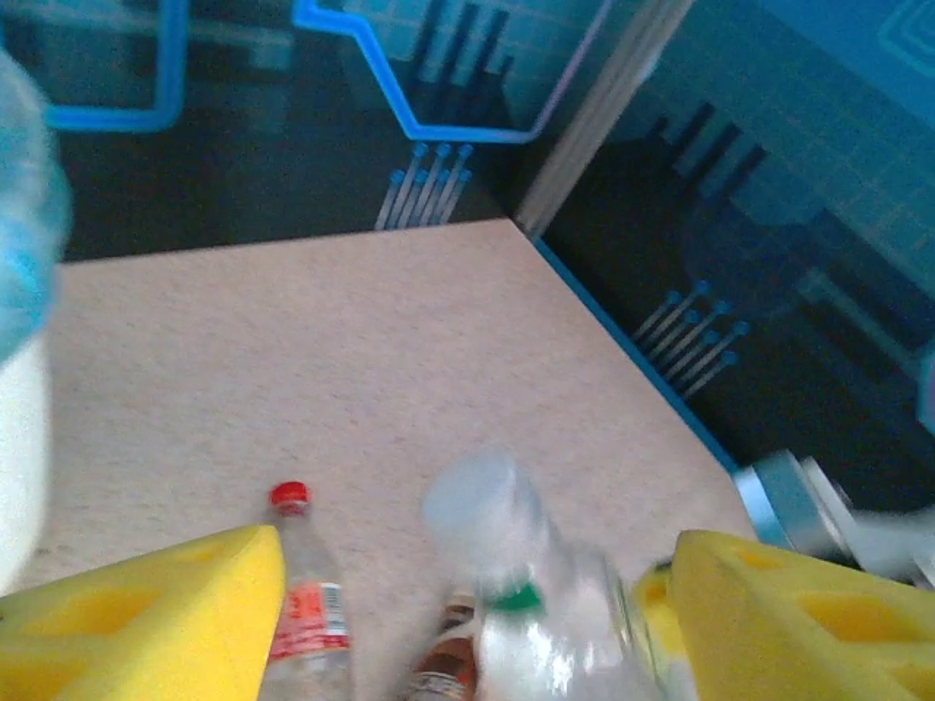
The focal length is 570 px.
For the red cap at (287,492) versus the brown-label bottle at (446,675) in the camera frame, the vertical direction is up.
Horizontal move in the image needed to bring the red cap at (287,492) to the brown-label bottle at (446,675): right.
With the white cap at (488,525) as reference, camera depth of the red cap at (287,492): farther.
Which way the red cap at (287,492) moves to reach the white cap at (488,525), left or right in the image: right.
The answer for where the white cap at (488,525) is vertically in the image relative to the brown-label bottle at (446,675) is up.
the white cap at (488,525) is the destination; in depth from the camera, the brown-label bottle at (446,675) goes closer
